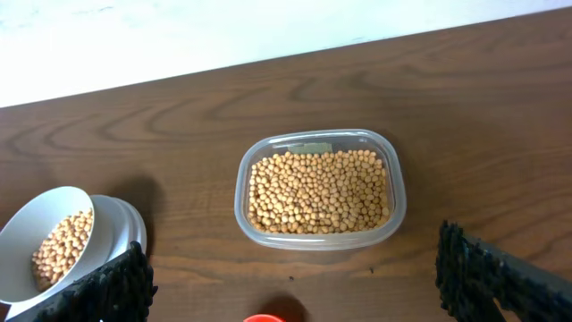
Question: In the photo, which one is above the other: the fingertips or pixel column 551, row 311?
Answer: The fingertips.

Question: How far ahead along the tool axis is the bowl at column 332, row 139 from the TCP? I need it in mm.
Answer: Approx. 217 mm.

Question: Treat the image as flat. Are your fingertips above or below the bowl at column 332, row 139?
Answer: Below.

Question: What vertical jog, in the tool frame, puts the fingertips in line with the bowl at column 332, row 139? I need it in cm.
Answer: Down: 3.8 cm.

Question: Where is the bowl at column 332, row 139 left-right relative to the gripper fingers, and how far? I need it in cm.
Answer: Right: 5.1 cm.

